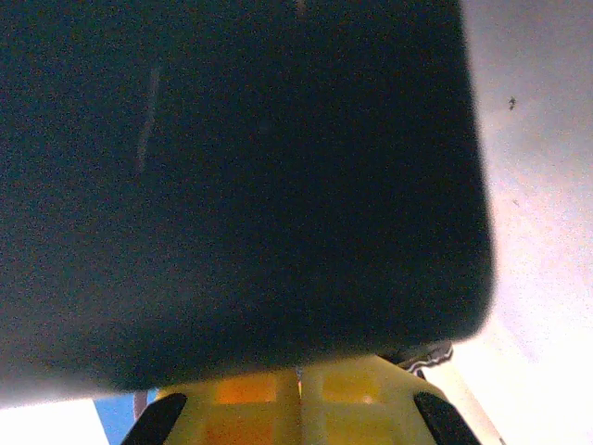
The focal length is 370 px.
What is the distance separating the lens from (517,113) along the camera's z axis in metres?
0.09

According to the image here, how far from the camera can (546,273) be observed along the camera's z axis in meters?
0.12

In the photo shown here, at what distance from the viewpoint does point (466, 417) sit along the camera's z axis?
2.221 feet

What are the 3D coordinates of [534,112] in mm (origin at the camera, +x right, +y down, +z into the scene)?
(54, -25, 81)

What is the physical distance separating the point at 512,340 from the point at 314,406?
18.8 cm

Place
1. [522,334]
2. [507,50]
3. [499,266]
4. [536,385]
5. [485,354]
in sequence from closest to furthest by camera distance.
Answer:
[507,50]
[499,266]
[522,334]
[536,385]
[485,354]

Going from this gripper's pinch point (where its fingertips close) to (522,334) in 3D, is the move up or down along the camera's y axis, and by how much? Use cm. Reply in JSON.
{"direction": "down", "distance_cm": 2.2}

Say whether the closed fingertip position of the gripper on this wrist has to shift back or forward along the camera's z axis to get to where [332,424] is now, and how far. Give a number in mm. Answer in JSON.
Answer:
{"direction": "back", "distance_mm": 37}

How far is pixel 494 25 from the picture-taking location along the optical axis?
77 millimetres

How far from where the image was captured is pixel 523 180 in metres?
0.10

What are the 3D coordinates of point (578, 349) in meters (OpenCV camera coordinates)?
(0.101, 0.045, 0.129)

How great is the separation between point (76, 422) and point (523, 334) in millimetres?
806

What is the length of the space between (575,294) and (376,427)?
0.09m

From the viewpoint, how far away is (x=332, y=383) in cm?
7.1

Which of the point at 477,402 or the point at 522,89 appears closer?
the point at 522,89

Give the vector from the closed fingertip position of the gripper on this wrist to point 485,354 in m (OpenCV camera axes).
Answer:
(0.156, 0.075, 0.203)

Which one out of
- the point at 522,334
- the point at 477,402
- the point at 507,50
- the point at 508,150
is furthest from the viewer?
the point at 477,402

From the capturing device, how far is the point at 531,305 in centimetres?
14.6

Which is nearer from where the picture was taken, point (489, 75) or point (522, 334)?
point (489, 75)

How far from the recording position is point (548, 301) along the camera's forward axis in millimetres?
129

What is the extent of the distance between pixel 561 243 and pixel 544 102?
0.147 feet

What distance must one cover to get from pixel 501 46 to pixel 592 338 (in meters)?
0.10

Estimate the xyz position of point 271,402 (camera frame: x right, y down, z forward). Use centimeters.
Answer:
(-0.4, 3.1, 6.2)

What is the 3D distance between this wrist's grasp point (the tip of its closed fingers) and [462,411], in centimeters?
73.9

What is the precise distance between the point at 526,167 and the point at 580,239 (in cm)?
2.2

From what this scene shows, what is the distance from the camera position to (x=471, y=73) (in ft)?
0.31

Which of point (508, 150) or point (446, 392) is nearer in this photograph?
point (508, 150)
